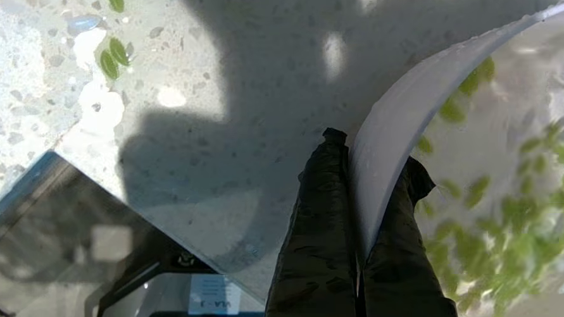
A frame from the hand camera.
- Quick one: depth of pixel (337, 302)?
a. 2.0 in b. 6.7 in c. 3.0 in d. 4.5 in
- c
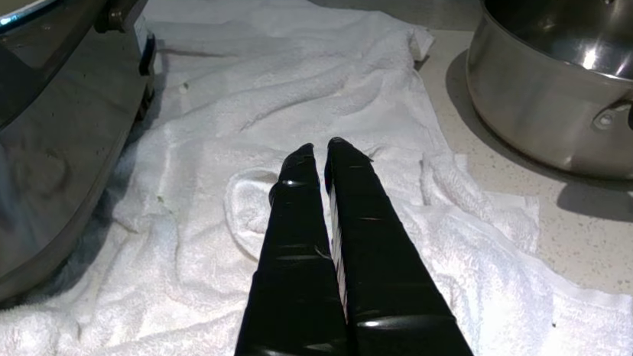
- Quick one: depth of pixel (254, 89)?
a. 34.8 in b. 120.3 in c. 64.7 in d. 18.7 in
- d
